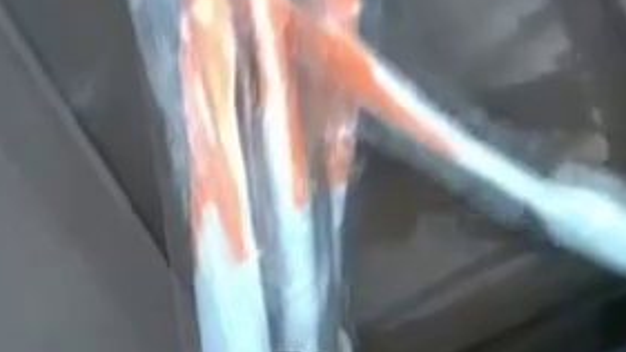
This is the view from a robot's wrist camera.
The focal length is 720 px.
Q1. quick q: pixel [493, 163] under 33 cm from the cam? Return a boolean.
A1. true

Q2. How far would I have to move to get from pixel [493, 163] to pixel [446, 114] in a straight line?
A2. The estimated distance from pixel [446, 114] to pixel [493, 163] is 1.4 cm.

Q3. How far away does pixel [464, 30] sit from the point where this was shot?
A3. The estimated depth of pixel [464, 30] from the camera is 17.0 cm.

